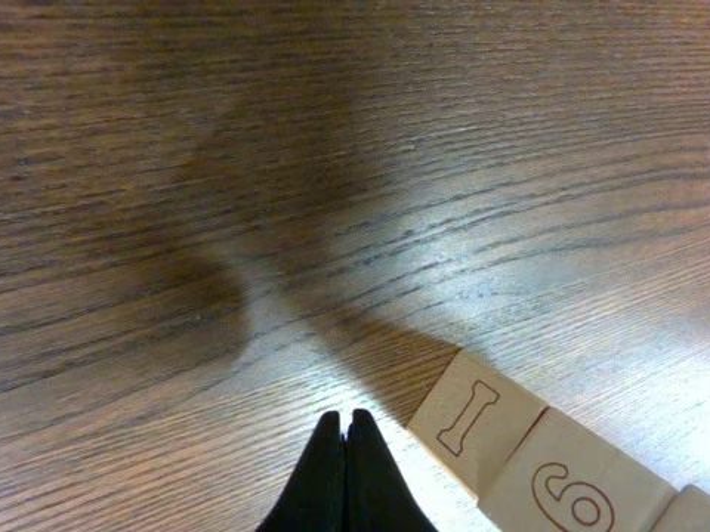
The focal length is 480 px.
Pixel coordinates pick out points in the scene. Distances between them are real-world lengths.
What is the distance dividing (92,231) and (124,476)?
5.4cm

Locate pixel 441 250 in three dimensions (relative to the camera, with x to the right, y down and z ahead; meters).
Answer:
(0.023, -0.004, 0.126)

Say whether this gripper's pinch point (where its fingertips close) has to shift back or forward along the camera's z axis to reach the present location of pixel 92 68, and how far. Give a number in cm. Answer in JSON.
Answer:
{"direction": "back", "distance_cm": 2.0}

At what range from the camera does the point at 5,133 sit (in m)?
0.072

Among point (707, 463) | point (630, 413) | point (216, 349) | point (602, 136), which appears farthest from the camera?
point (707, 463)

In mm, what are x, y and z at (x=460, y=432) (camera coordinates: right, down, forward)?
(29, 45, 130)

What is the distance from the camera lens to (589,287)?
0.167 m

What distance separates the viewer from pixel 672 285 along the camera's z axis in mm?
200

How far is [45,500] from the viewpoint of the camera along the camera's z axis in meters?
0.093

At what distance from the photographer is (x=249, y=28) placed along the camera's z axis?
8.4 cm

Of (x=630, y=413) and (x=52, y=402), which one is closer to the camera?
(x=52, y=402)

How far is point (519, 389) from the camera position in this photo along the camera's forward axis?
0.125 meters

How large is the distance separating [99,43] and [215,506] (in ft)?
0.335

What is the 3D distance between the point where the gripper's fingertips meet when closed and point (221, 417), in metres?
0.031

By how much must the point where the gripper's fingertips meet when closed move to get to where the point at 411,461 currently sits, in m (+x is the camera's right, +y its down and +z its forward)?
(0.020, 0.027, 0.054)

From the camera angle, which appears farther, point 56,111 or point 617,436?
point 617,436

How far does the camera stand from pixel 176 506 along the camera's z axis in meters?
0.110

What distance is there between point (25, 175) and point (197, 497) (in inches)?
3.14

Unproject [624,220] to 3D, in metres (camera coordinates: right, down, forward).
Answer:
(0.093, -0.016, 0.165)

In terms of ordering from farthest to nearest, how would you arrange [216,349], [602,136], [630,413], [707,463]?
[707,463] → [630,413] → [602,136] → [216,349]

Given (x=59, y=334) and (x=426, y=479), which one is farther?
(x=426, y=479)

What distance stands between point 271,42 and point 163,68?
0.020 meters

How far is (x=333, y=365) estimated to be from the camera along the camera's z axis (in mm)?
120

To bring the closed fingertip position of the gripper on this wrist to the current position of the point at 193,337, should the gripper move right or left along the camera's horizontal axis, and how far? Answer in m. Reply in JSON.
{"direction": "left", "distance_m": 0.031}

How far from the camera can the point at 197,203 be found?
0.090 m
